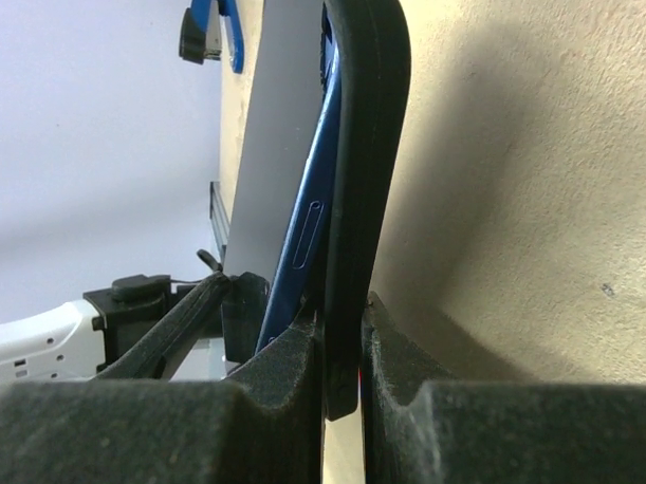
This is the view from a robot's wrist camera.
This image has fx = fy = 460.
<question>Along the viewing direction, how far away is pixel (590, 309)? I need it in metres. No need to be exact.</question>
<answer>0.09</answer>
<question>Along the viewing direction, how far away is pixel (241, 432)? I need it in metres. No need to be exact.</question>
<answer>0.03</answer>
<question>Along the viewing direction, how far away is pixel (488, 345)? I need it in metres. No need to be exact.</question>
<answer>0.12</answer>
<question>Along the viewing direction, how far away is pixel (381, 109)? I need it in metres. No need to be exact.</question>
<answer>0.08</answer>
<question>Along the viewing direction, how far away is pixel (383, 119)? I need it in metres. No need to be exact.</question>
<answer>0.08</answer>
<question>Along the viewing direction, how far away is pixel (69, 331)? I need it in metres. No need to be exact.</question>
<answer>0.42</answer>
